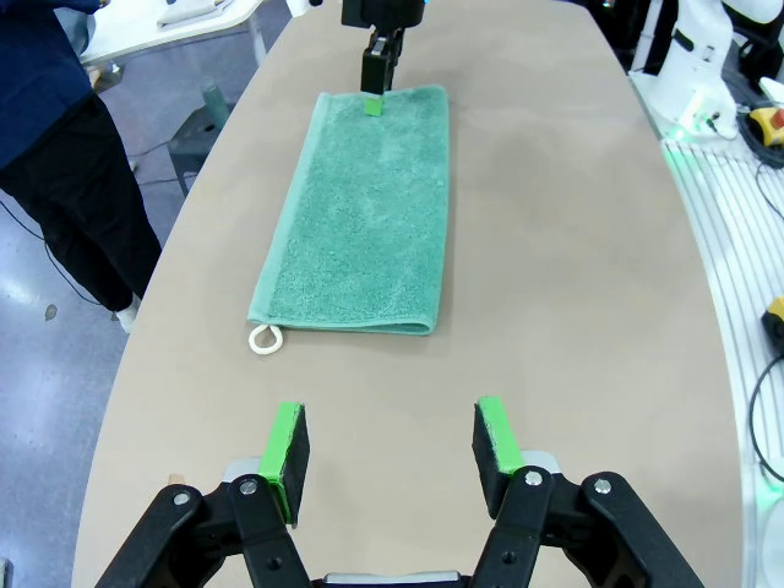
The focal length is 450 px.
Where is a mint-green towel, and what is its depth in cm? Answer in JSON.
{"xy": [355, 260], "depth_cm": 42.1}
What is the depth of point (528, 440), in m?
0.329
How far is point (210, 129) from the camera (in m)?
1.317
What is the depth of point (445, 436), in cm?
33.7
